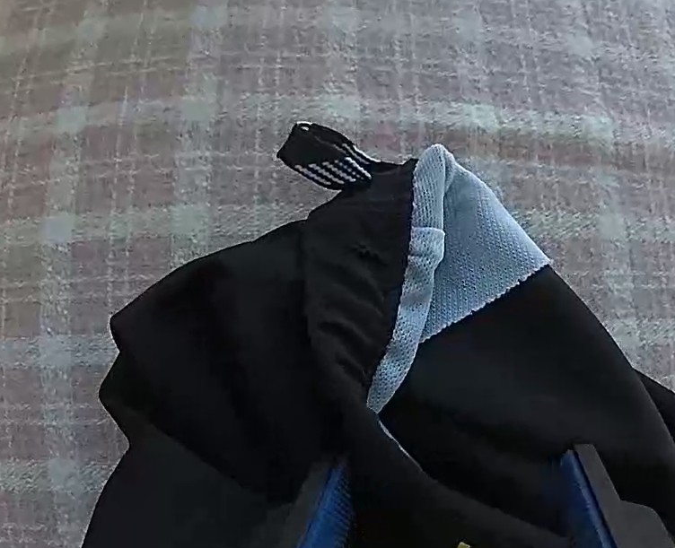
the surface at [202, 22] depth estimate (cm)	21.0
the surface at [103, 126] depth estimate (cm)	19.8
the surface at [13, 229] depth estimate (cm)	18.8
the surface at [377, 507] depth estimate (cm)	12.3
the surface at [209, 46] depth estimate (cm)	20.8
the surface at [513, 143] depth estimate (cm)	20.4
